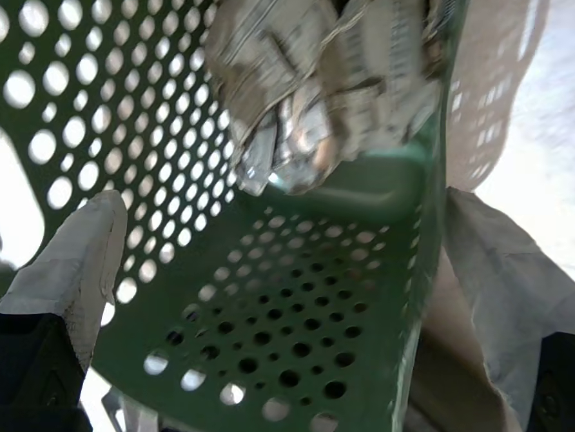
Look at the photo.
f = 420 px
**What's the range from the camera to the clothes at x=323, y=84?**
Around 35.7cm

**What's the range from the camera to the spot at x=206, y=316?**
Around 38.4cm

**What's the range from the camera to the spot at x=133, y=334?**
Around 35.3cm

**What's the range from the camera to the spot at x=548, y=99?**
Around 39.4cm

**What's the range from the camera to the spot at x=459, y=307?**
Around 53.5cm

